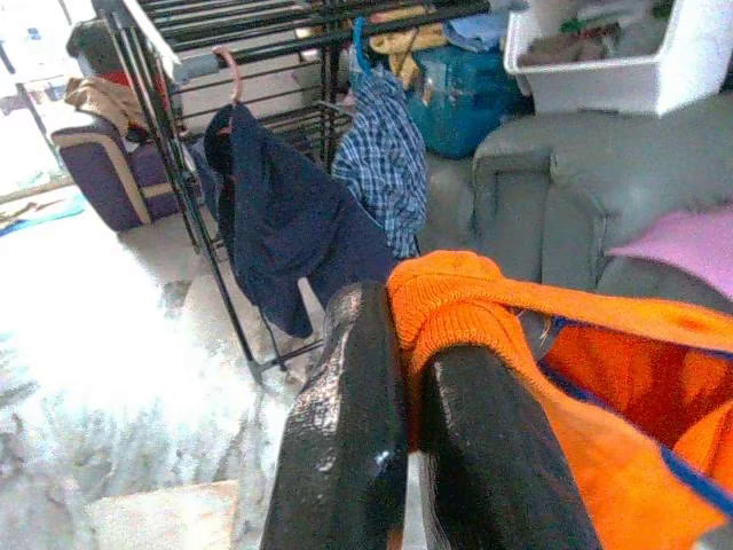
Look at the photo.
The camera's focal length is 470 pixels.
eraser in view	No
3D distance between the spot at 156,488 and the orange garment @ 458,305	108 cm
